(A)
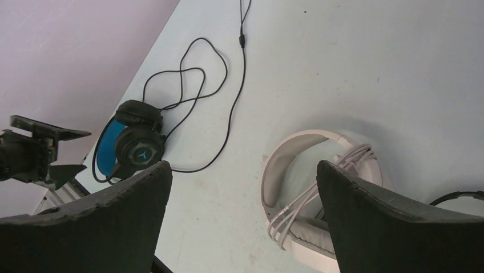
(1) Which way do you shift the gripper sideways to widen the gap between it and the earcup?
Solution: Right
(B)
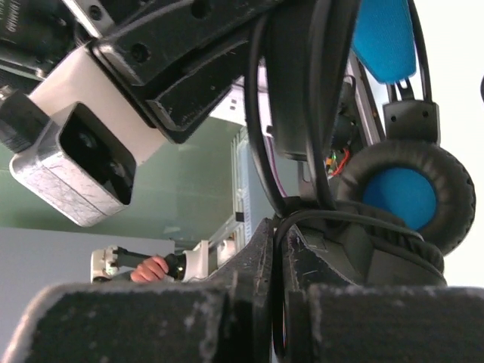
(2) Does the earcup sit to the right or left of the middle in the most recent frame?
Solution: Right
